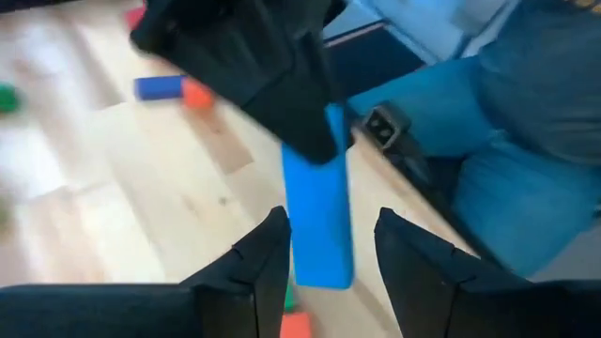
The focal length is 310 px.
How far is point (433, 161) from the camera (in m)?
0.85
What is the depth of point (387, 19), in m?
2.11
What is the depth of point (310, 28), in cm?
13.3
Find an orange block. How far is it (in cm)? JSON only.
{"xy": [295, 320], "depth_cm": 26.0}
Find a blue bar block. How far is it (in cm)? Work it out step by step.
Pixel: (315, 182)
Edge pixels: (286, 199), (348, 196)
Apparent size = sqrt((348 - 286)**2 + (199 - 196)**2) = 62 px
Physical size ~ 2.6 cm
Distance from the camera = focal length * physical size / apparent size = 310 * 2.6 / 62 = 13.0 cm
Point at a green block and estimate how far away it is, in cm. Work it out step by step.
Pixel: (9, 97)
Edge pixels: (10, 85), (10, 112)
Apparent size = 112 - 85 = 27 px
Physical size ~ 2.8 cm
Distance from the camera = focal length * physical size / apparent size = 310 * 2.8 / 27 = 32.1 cm
